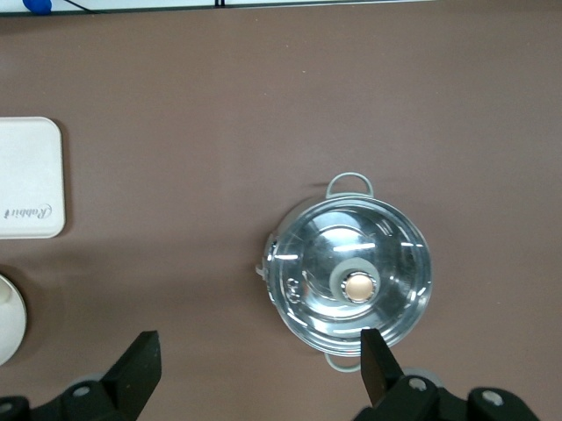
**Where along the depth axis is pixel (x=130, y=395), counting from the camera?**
11.9 centimeters

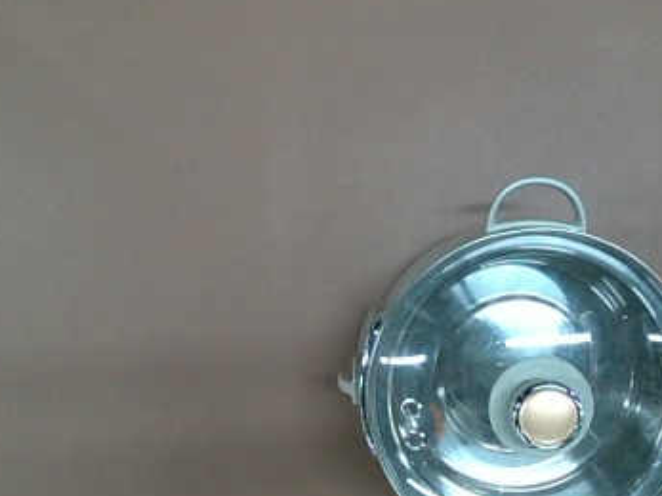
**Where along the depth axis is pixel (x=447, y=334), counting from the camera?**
59.0 centimeters

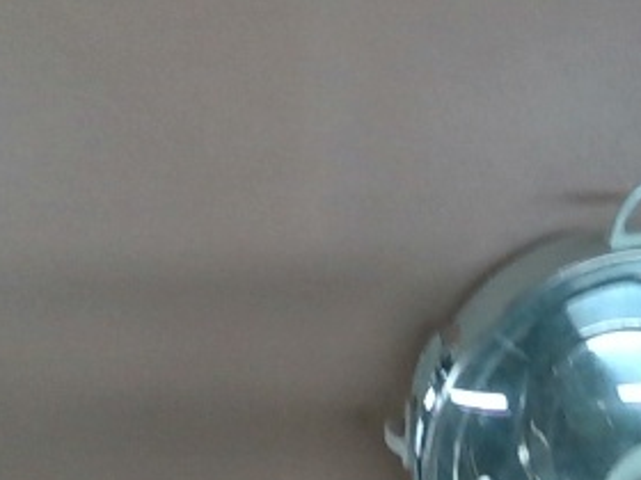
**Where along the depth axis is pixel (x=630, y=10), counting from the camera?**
53.5 centimeters

